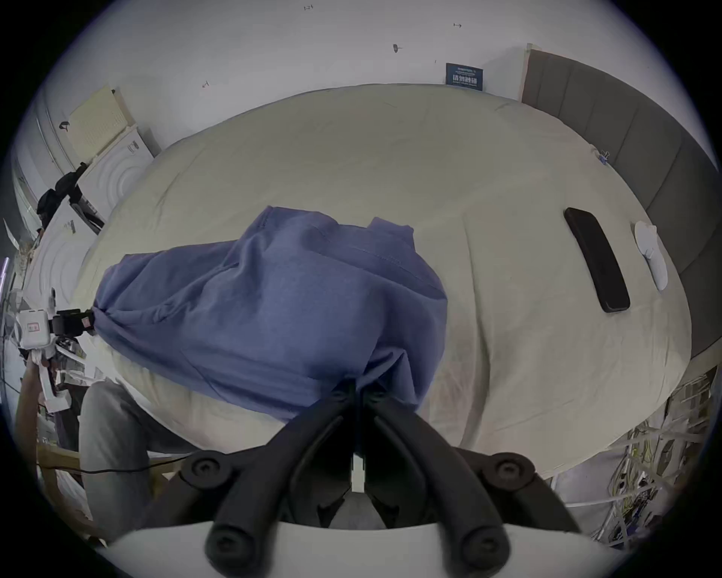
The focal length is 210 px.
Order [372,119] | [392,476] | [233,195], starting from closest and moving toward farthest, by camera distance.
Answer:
[392,476] < [233,195] < [372,119]

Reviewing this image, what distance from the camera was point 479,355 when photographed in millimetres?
140

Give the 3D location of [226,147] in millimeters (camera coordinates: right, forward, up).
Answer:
(-346, 398, 364)

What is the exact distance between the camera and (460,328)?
0.151 metres

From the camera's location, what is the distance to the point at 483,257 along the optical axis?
17.5cm

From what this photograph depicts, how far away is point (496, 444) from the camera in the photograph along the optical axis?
10.9cm

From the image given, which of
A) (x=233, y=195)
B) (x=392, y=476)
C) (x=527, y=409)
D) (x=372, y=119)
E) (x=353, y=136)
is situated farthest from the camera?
(x=372, y=119)

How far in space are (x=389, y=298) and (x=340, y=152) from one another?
0.270 metres

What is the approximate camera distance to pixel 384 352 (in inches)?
4.31

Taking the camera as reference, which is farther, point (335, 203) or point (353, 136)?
point (353, 136)

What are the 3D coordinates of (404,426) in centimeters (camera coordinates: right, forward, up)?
(1.5, 6.4, -4.8)

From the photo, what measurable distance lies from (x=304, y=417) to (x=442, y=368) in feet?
0.348

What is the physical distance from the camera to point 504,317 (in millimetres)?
150

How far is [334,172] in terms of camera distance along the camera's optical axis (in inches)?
9.99

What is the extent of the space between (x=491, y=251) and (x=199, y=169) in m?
0.599

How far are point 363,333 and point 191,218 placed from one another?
1.114 ft

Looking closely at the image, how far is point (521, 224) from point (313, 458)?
0.267 meters

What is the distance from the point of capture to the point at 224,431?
0.134 meters

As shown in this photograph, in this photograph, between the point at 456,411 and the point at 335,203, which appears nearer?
the point at 456,411

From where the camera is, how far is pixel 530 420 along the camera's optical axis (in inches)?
4.41

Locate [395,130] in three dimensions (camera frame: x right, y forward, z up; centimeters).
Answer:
(6.0, 30.1, 27.4)

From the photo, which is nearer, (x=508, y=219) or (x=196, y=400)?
(x=196, y=400)

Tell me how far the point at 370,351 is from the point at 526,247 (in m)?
0.194
